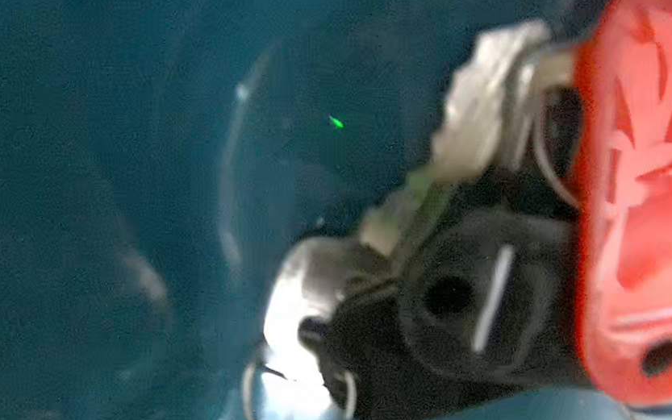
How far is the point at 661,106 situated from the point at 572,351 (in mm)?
28

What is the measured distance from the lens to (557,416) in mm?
79

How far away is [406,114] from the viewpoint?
0.074 metres

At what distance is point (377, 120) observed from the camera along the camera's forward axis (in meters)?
0.075

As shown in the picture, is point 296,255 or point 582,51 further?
point 296,255

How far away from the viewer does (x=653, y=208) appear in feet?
0.176

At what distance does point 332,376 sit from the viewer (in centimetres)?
8.0

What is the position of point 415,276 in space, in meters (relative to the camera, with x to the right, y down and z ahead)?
(0.010, 0.008, 0.067)

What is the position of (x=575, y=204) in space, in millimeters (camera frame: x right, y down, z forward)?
(30, -1, 66)

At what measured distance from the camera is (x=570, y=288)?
0.062 meters

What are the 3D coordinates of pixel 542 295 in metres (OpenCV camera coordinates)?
(0.025, 0.010, 0.063)

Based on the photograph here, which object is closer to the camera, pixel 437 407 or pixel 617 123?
pixel 617 123

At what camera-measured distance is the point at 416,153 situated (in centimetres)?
7.4

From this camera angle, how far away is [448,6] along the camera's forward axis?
6.9cm

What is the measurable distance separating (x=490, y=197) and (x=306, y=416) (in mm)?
48

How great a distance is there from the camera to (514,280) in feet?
0.208

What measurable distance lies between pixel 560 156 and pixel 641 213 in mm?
15

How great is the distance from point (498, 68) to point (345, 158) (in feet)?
0.075

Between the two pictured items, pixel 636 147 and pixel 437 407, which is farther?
pixel 437 407
